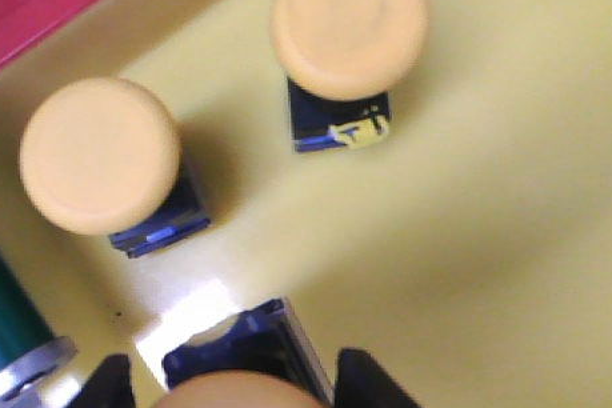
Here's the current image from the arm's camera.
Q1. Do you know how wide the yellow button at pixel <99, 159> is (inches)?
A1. 1.5

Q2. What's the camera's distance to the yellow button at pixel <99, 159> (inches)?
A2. 6.1

